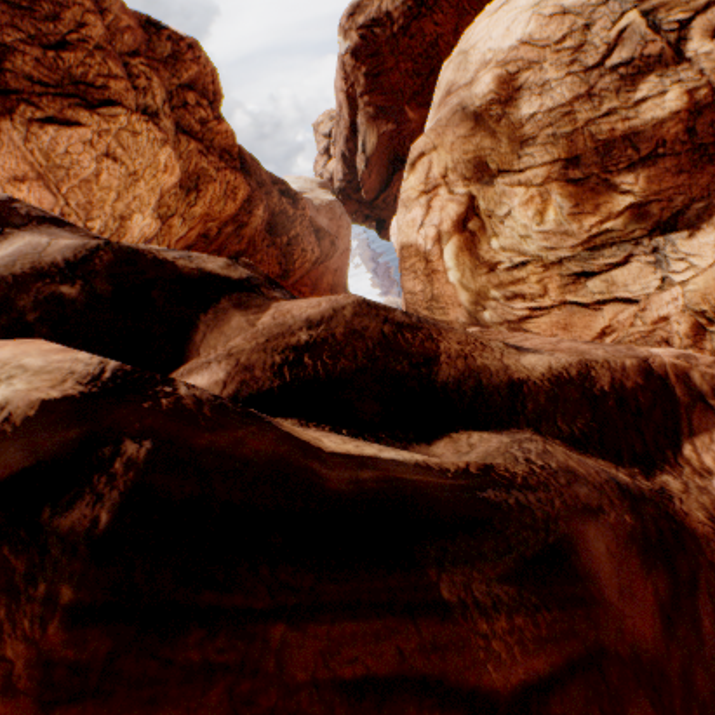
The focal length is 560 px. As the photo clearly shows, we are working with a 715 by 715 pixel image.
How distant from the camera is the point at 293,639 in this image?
93.8 inches

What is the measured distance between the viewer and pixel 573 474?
4.31m

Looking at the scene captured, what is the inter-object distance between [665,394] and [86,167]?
26.0 meters

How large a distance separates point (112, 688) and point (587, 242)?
83.6ft

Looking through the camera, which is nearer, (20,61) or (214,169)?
(20,61)

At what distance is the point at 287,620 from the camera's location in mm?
2409

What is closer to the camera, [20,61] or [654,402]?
[654,402]

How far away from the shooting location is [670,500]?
4696mm

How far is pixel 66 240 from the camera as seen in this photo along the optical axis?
22.6 feet

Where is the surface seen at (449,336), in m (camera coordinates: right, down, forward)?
(1.09, -0.21, 6.33)

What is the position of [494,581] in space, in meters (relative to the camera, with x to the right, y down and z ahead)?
(0.85, 1.38, 3.19)

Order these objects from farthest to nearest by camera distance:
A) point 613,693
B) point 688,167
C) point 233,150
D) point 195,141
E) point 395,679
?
point 233,150
point 195,141
point 688,167
point 613,693
point 395,679

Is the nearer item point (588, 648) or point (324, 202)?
point (588, 648)

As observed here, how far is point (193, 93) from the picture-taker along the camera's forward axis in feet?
103

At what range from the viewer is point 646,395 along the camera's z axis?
19.4 ft

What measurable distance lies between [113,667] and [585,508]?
319 centimetres

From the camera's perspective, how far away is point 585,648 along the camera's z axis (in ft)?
10.3

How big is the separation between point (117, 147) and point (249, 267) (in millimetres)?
21631

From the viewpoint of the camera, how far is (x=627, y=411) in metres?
5.75

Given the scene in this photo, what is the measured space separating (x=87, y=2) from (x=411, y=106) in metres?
25.2

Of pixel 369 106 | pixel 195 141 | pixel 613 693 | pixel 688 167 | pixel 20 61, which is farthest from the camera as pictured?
pixel 369 106

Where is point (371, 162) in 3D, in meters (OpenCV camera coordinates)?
(1.56, -15.75, 48.24)

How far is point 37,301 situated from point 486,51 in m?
27.5
